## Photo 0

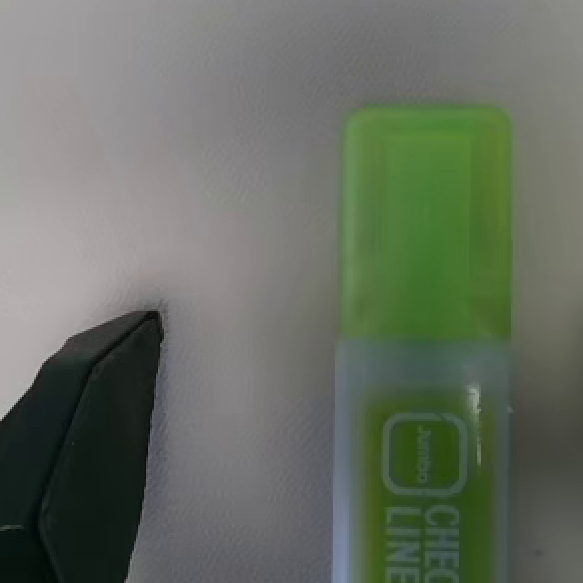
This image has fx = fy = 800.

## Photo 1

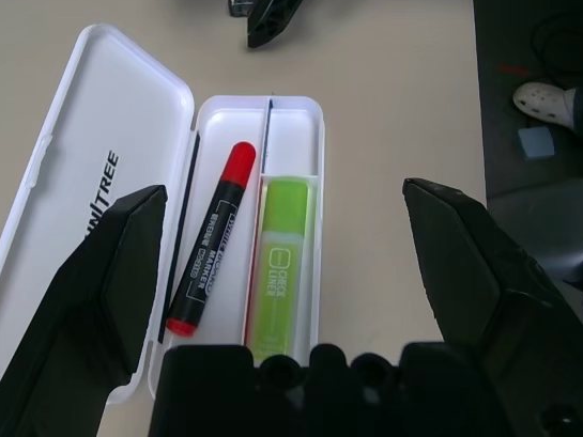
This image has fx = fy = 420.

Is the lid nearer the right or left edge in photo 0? right
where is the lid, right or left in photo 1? left
